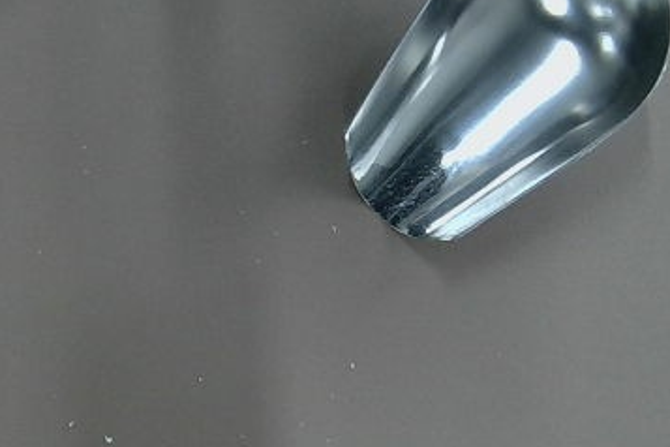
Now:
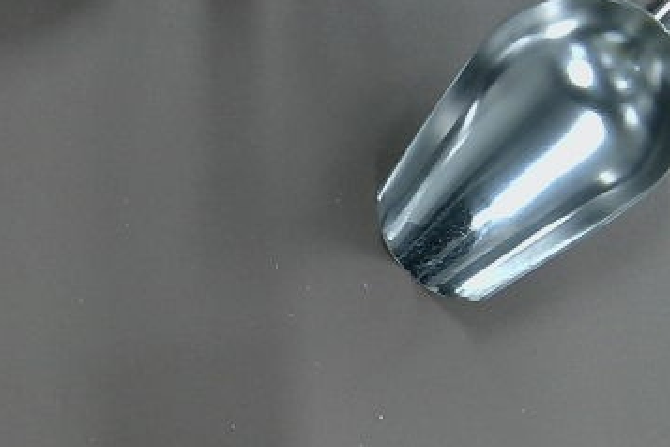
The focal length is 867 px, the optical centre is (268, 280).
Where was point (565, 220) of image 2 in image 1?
[539, 155]
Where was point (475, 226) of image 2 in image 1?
[446, 165]
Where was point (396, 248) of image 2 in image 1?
[365, 190]
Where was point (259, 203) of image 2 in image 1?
[223, 146]
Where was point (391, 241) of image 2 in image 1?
[359, 182]
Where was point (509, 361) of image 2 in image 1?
[484, 304]
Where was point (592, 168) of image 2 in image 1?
[567, 100]
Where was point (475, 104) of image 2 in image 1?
[443, 36]
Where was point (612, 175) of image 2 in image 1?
[588, 107]
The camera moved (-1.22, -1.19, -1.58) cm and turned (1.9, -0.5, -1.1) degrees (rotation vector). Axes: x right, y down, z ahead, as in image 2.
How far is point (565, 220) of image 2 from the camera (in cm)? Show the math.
In image 1: (539, 155)
Lens distortion: small
Without the rotation = (539, 155) rotated by (-1.9, 0.5, 1.1) degrees = (548, 189)
Parallax in y = 189 - 220 = -31 px
Pixels from centre = 189 - 280 = -91 px
Depth = (focal length · move down - pixels from centre · move ahead) / parallax = (867 · (-1.19) - (-91) · (-1.58)) / (-31) = (-1031.73 - 143.78) / (-31) = -1175.51 / (-31) = 37.9 cm
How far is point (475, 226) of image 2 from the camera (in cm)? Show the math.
In image 1: (446, 165)
Lens distortion: small
Without the rotation = (446, 165) rotated by (-1.9, 0.5, 1.1) degrees = (455, 197)
Parallax in y = 197 - 226 = -29 px
Pixels from centre = 197 - 280 = -83 px
Depth = (focal length · move down - pixels from centre · move ahead) / parallax = (867 · (-1.19) - (-83) · (-1.58)) / (-29) = (-1031.73 - 131.14) / (-29) = -1162.87 / (-29) = 40.1 cm
